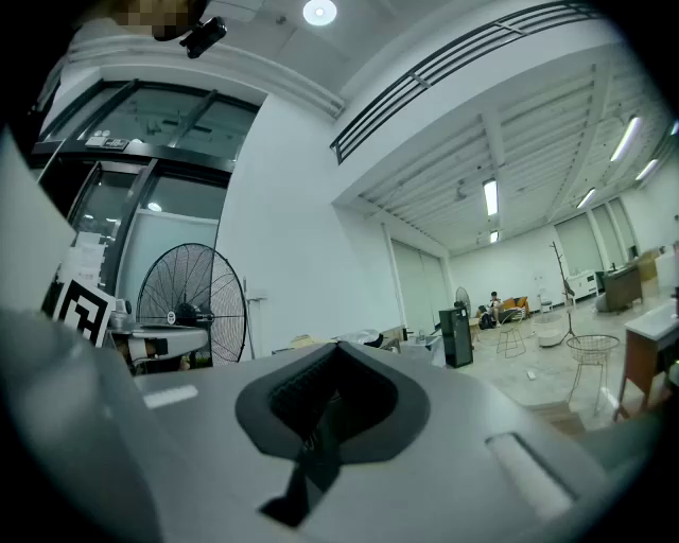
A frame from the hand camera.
The distance from the camera to pixel (475, 323) is 3.18m.
The distance from the camera to pixel (341, 280) is 1.72m.
Depth comparison of pixel (430, 238) and pixel (285, 229): the farther is pixel (430, 238).
Seen from the camera, of pixel (254, 149) and pixel (431, 262) the further one is pixel (431, 262).
The z-distance from the camera to pixel (226, 189) is 1.44m.
